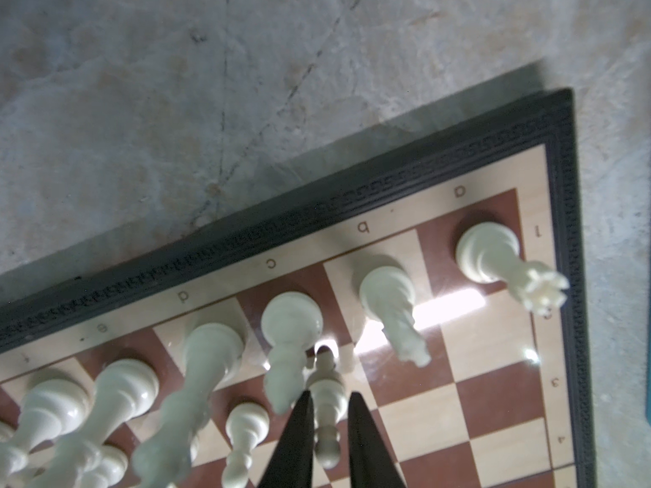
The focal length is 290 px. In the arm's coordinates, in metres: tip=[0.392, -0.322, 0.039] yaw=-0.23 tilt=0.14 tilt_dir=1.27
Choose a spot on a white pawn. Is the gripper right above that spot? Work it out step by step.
White pawn: pixel (327, 419)
Spot straight below the gripper: (327, 406)
Offset right in the picture ≈ -0.001 m
Offset up in the picture ≈ 0.003 m
Picture right, in the arm's axes = (cos(yaw), sin(yaw)) = (cos(-0.23), sin(-0.23)) = (0.974, -0.228)
Picture up, in the arm's axes = (-sin(yaw), cos(yaw)) = (0.228, 0.974)
Move = offset right * picture right + offset up * picture up = -0.001 * (0.974, -0.228) + 0.003 * (0.228, 0.974) = (0.000, 0.003) m
Goal = tip + move = (0.392, -0.322) + (0.000, 0.003) = (0.392, -0.319) m
Length of the move = sqrt(0.000^2 + 0.003^2) = 0.003 m
Lined up (within 0.02 m)? 0.003 < 0.02, so yes
